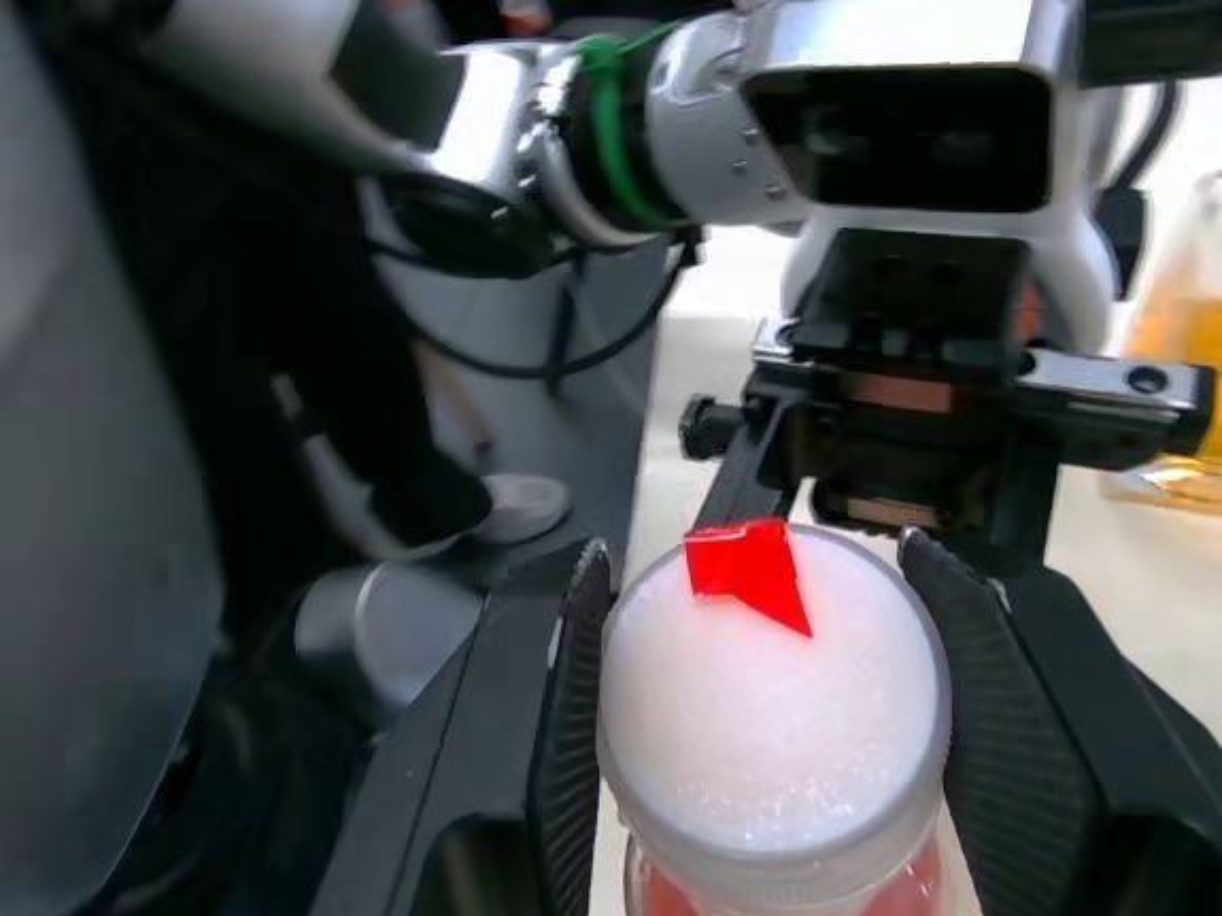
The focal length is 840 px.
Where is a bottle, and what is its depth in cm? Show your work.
Position in the image: (770, 753)
Edge pixels: (604, 773), (940, 770)
Apparent size = sqrt((940 - 604)^2 + (773 - 770)^2) = 336 px
Physical size: about 3.3 cm
Distance = focal length * physical size / apparent size = 840 * 3.3 / 336 = 8.2 cm
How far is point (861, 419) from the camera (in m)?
0.154
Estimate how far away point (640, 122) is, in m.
0.249
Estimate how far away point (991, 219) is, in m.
0.145
